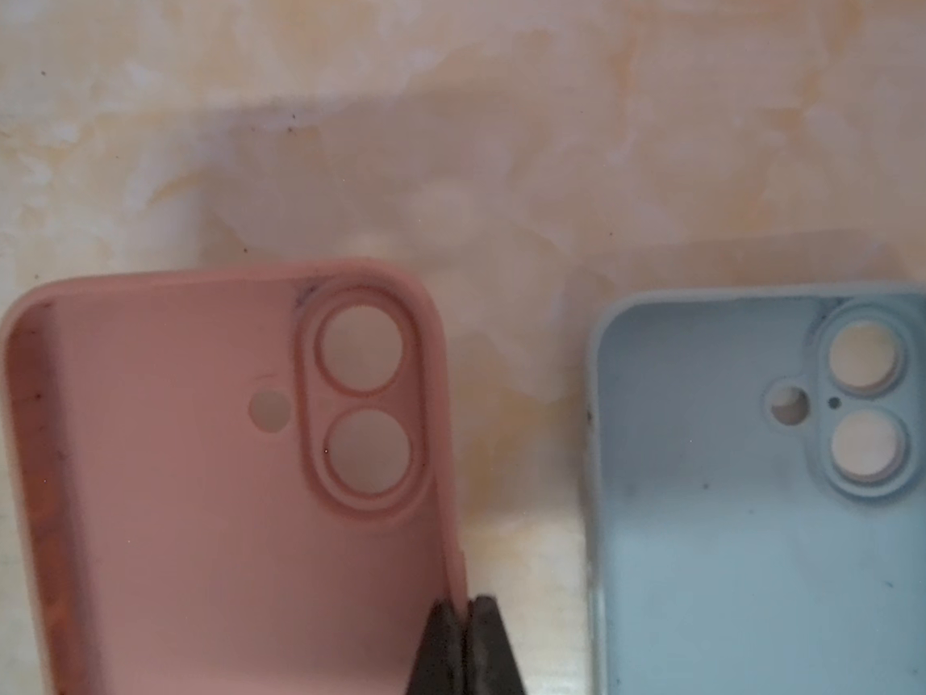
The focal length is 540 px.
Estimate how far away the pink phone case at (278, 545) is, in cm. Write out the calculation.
Physical size ≈ 7.5 cm
Endpoints: (29, 567), (455, 530)
Apparent size = sqrt((455 - 29)^2 + (567 - 530)^2) = 428 px
Distance = focal length * physical size / apparent size = 540 * 7.5 / 428 = 9.5 cm
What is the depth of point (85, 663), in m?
0.099
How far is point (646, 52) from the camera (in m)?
0.118
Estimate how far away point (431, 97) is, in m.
0.123
